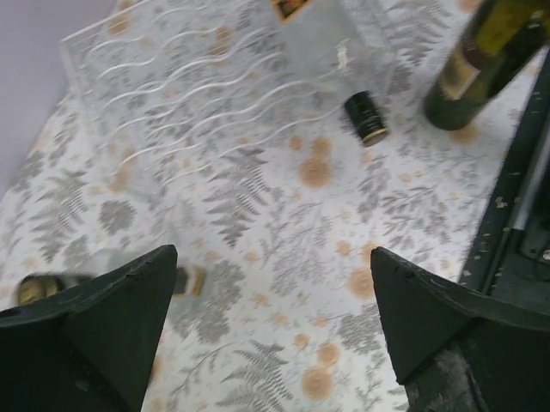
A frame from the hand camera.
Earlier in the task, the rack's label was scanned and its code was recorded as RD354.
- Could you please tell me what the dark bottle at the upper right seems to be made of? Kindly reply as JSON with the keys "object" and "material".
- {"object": "dark bottle", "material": "glass"}
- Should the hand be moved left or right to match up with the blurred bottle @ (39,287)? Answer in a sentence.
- Compared with the jaws, the blurred bottle @ (39,287) is off to the left.
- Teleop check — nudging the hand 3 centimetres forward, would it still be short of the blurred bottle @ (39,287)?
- No
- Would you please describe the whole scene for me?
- Two black gripper fingers reach in from the lower part of the view over a pale surface with a leaf and dot pattern. A white rack with wavy bars stands towards the upper left, near a small dark cylinder and a dark bottle. Another dark, blurry cylindrical object lies at the left, partly hidden by a gripper finger.
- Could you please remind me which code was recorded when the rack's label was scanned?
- The recorded code was RD354.
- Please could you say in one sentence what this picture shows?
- It shows a black gripper above a leaf-patterned surface holding a white wavy rack, a dark bottle and a few smaller objects.
